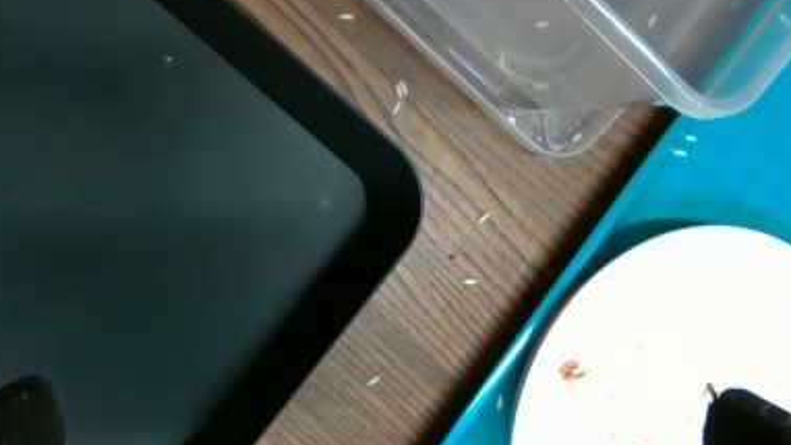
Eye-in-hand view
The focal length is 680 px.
On which side, left or right, of the fingers is the white plate near 711,309?
The answer is right.
left or right of the gripper, the black tray near 59,189?
Left for the black tray near 59,189.
Need depth of the white plate near 711,309 from the camera.
It's 30.3 cm away.
